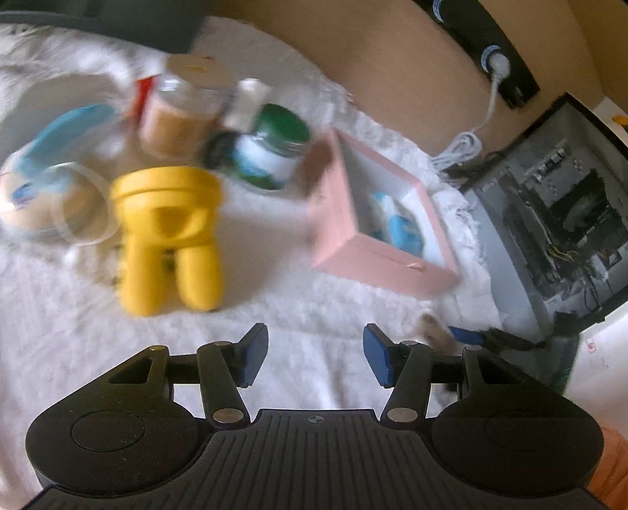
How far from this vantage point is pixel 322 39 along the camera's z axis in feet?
1.163

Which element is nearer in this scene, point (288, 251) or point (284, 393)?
point (284, 393)

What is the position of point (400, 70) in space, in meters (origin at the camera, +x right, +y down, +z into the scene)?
(0.140, -0.303, 0.403)

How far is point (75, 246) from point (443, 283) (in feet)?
1.327

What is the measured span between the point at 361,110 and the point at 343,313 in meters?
0.356

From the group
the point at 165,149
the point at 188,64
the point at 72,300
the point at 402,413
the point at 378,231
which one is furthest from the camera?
the point at 378,231

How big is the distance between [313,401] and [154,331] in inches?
5.29

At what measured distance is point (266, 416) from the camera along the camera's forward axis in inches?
2.35

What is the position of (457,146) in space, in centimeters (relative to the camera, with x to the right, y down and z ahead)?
(27.8, -21.2, 50.1)

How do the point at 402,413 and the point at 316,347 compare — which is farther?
the point at 316,347

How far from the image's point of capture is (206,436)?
5.2 cm

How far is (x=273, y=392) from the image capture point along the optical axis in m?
0.206

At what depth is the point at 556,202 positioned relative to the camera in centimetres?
36.1

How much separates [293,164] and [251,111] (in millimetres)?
71

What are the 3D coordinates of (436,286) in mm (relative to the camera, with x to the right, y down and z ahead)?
(161, 42, 368)

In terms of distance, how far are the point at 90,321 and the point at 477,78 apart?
626 millimetres

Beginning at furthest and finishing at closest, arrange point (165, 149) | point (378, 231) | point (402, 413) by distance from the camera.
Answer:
point (378, 231)
point (165, 149)
point (402, 413)

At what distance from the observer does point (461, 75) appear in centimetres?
40.3

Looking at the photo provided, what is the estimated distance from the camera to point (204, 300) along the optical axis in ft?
0.659

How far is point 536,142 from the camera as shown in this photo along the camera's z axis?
0.399m

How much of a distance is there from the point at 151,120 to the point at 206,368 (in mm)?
234

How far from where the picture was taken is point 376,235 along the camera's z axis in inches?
15.01
